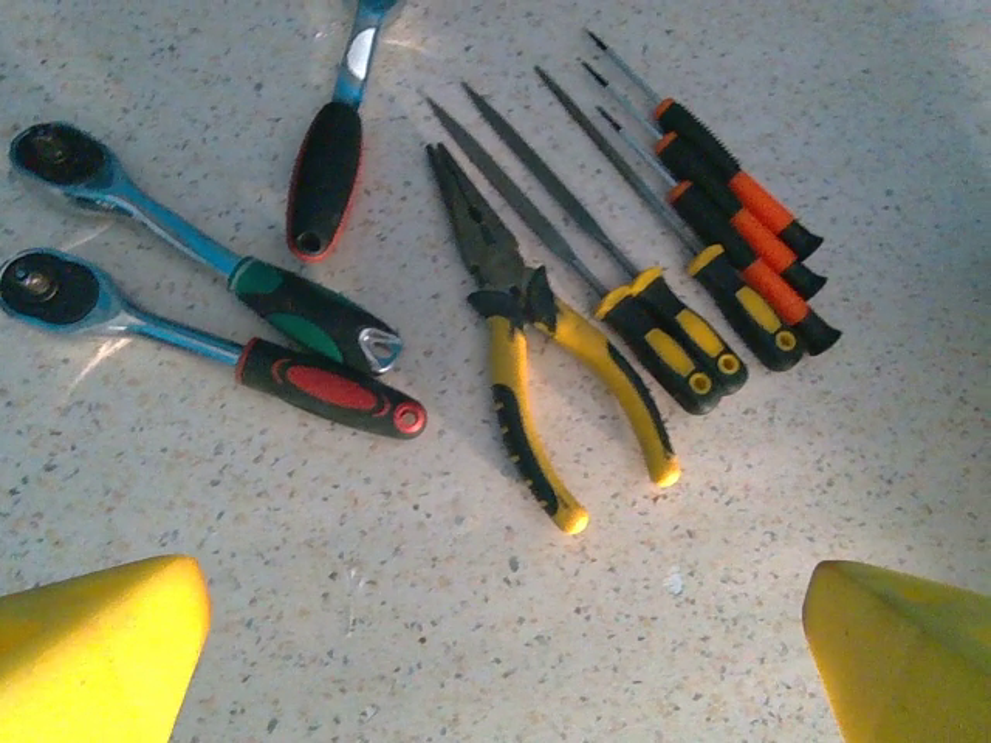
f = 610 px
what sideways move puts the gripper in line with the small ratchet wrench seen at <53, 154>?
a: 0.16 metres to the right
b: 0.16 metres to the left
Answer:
b: 0.16 metres to the left
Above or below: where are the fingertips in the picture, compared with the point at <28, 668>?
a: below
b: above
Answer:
b: above
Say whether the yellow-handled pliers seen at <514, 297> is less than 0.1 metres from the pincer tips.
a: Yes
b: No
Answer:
b: No
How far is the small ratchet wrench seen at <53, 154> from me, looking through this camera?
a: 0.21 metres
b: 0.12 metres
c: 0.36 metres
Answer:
a: 0.21 metres
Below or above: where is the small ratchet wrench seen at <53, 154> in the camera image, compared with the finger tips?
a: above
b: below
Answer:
a: above
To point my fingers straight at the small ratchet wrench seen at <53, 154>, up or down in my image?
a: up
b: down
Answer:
a: up
